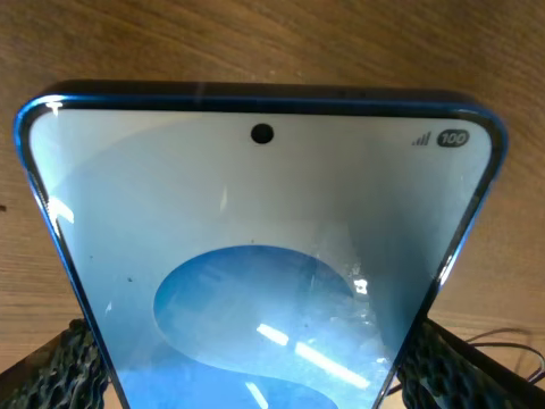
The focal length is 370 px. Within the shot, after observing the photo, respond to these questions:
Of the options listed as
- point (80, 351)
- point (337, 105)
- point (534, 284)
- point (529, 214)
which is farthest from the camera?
point (534, 284)

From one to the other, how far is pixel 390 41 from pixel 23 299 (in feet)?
0.721

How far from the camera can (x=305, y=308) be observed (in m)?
0.081

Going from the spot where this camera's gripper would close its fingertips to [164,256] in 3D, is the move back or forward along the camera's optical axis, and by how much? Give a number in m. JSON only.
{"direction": "back", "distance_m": 0.024}

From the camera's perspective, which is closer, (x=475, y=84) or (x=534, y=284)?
(x=475, y=84)

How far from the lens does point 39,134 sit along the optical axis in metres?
0.057

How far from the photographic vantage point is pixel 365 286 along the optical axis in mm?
77

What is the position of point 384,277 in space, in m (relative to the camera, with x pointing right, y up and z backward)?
(0.023, -0.015, -0.076)

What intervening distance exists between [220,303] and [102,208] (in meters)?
0.032

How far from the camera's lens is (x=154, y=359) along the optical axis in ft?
0.288

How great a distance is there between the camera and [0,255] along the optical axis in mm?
165

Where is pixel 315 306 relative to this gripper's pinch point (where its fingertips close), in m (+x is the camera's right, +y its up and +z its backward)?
(0.014, 0.012, 0.015)

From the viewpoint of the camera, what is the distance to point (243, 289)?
0.077 meters

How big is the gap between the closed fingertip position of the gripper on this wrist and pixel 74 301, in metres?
0.143

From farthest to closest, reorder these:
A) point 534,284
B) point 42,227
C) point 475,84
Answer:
point 534,284 > point 475,84 > point 42,227

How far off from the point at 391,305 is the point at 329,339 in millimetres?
17

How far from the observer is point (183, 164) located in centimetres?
6.0

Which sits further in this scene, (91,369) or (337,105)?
(91,369)

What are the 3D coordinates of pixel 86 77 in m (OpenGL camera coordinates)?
(-0.071, 0.049, -0.138)

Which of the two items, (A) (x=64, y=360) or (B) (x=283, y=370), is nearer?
(A) (x=64, y=360)

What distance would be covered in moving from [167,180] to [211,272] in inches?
0.88

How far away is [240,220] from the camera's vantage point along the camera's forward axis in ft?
0.220

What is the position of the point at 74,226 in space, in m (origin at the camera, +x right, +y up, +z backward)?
(-0.037, -0.004, -0.067)

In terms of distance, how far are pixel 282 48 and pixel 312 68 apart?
0.018 metres

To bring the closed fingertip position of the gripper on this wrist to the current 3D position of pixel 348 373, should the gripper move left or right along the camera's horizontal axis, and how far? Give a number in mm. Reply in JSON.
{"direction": "right", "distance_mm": 24}

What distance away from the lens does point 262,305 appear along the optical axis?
80 millimetres

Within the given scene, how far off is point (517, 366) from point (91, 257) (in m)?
0.548
